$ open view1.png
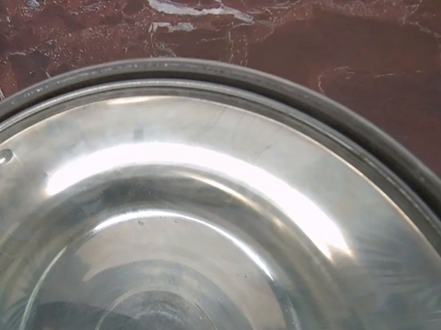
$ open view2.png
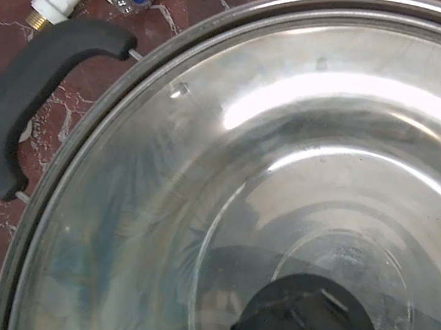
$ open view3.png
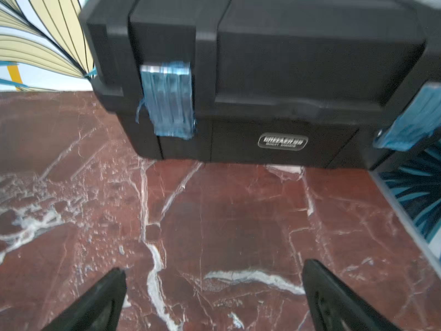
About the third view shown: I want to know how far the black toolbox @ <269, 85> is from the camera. It's 18 cm away.
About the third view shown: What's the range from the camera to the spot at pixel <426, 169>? Estimated at 28 cm.
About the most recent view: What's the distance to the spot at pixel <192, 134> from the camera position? 21 cm or so.
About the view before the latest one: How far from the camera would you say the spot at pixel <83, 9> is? Somewhere near 36 cm.
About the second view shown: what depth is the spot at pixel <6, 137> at Roughly 20 cm.
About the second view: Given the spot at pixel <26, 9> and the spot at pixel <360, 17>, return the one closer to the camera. The spot at pixel <360, 17> is closest.
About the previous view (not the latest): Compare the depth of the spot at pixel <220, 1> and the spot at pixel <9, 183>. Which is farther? The spot at pixel <220, 1> is further away.
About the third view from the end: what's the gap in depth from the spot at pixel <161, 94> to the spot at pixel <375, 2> Looks like 17 cm.
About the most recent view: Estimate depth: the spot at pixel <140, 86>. 17 cm from the camera.
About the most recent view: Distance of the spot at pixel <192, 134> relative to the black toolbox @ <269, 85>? Close to 9 cm.
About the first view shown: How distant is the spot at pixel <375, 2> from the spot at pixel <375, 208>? About 23 cm apart.
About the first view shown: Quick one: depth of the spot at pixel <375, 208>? The camera is 14 cm from the spot at pixel <375, 208>.
